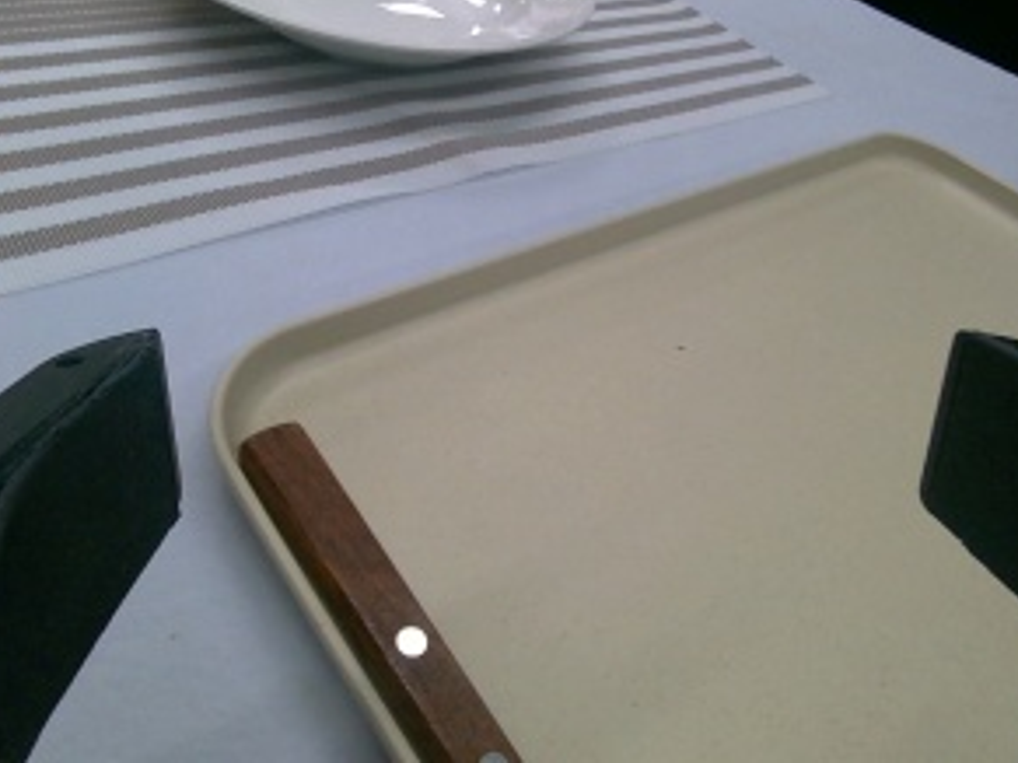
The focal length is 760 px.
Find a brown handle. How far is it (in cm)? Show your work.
Pixel: (414, 670)
Endpoints: (340, 626), (405, 584)
Span in pixels = sqrt((405 - 340)**2 + (626 - 584)**2) = 77 px
Actual span ~ 1.5 cm
Distance = focal length * actual span / span in pixels = 760 * 1.5 / 77 = 14.8 cm
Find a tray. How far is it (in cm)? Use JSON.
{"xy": [613, 418], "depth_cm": 21.8}
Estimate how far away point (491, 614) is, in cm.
16.9
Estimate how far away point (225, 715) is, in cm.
14.5
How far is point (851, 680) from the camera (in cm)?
17.6
